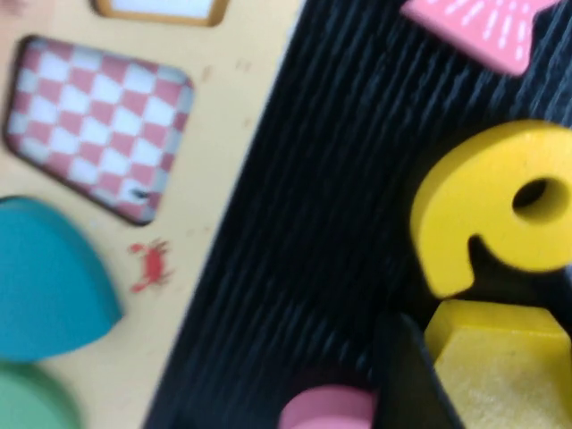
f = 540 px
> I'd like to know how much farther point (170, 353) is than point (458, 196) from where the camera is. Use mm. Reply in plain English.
The gap is 28 millimetres.
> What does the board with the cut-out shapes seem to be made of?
The board seems to be made of light-coloured wood.
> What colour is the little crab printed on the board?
Red
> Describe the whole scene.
A pale puzzle board with a checkered recess and teal and green pieces on it lies at the left, beside a dark ribbed surface. On the right are a yellow curved, number-like piece and a yellow angular piece, with parts of pink pieces at the top and bottom.
